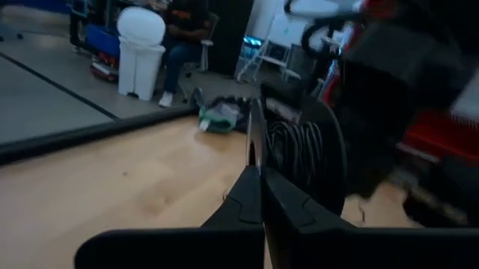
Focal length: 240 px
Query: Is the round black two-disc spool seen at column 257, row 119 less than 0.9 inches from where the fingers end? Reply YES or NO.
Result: NO.
